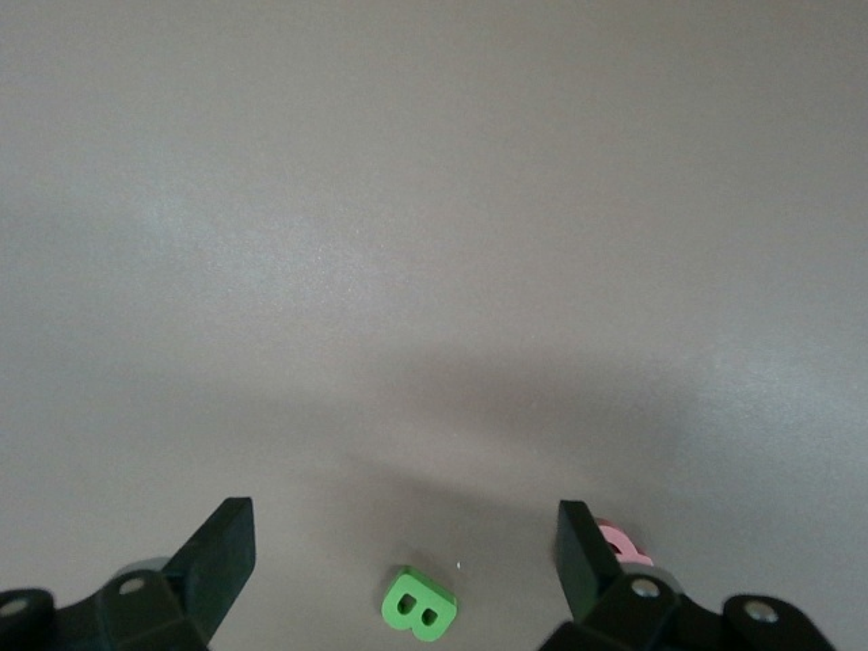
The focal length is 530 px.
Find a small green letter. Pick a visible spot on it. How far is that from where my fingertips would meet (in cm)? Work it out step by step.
Where the fingertips would meet: at (405, 529), depth ~ 16.4 cm
Small green letter: at (417, 604), depth ~ 23.9 cm
Forward = object depth - fingertip depth = 23.9 - 16.4 = 7.5 cm
Right of the fingertips ~ 0.1 cm
Down from the fingertips ~ 6.3 cm
Total distance = sqrt(forward**2 + right**2 + down**2) = sqrt(7.5**2 + 0.1**2 + 6.3**2) = 9.8 cm
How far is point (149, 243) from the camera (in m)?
0.247
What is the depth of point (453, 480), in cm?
24.6
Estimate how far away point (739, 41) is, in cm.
24.3
